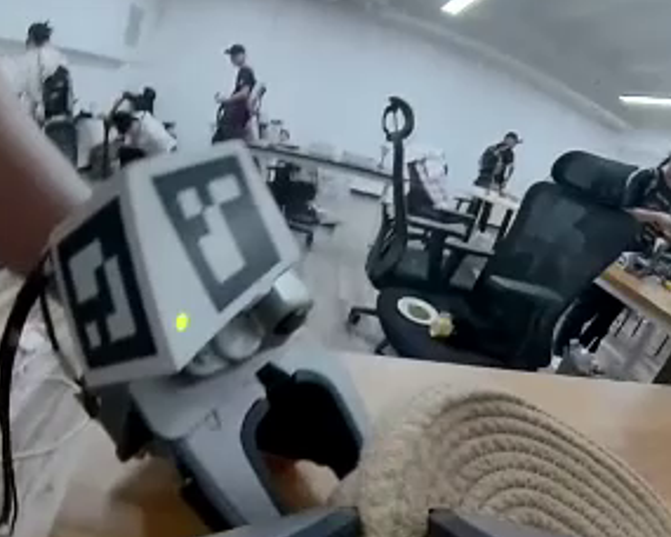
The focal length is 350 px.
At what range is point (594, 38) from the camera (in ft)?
13.775

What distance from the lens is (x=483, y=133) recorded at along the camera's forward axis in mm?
5313

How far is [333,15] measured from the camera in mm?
4940

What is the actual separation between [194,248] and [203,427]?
7.3 cm

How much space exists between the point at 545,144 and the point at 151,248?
6.561 metres

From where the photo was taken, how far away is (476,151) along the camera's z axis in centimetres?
538.7

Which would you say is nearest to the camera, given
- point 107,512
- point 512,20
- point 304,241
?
point 107,512

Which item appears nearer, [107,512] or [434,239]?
[107,512]

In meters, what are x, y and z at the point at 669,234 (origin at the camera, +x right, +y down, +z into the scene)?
(1.686, -0.263, 1.368)

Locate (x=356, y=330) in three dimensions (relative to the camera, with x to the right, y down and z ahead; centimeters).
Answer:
(11.4, 34.7, 197.6)

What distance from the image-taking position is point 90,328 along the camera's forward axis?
13.6cm

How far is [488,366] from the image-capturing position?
96.8cm

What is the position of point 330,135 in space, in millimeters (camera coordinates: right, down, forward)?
(-101, -2022, 5435)

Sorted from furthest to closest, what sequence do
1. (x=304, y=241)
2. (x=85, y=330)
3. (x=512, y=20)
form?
(x=512, y=20)
(x=304, y=241)
(x=85, y=330)

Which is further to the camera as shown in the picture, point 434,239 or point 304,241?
point 304,241

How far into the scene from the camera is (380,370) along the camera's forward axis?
0.349 meters

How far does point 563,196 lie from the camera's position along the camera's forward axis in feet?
3.835

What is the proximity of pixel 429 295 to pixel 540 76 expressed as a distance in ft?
18.347

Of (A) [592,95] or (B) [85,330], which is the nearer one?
(B) [85,330]

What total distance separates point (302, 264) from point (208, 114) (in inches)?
153.88

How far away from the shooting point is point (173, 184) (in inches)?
5.41

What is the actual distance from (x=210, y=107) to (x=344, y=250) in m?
3.709

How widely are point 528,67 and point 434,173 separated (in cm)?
299.1
